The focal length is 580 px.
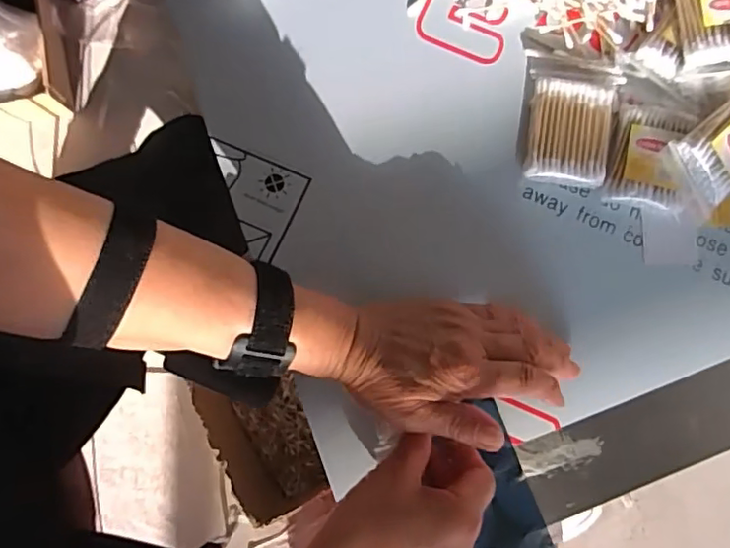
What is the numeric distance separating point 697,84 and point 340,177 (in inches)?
10.56

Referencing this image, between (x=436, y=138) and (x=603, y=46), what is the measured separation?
0.492 feet

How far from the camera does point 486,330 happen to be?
368mm

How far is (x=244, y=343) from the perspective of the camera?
12.84 inches

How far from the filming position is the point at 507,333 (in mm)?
367

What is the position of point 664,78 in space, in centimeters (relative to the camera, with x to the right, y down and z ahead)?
(22.0, -14.4, 41.2)

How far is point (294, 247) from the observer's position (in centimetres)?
42.9

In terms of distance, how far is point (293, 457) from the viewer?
0.815 metres

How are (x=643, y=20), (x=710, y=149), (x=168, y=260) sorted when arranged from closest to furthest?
(x=168, y=260) → (x=710, y=149) → (x=643, y=20)

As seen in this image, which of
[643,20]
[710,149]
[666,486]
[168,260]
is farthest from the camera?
[666,486]

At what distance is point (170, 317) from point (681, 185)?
1.133 ft

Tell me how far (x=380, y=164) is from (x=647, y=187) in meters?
0.193

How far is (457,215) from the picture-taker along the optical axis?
1.403ft

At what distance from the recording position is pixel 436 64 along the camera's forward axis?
44.2cm

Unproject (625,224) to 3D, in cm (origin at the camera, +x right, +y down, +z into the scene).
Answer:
(19.0, -3.6, 41.1)

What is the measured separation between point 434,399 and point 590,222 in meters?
0.186

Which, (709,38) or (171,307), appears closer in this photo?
(171,307)

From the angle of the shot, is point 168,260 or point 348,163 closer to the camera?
point 168,260

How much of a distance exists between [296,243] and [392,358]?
130mm

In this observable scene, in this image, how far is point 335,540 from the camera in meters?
0.306

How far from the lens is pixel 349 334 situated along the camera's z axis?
0.350 meters

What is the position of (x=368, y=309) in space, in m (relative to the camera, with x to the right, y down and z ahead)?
(0.003, 0.024, 0.388)

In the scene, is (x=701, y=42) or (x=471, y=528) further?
(x=701, y=42)
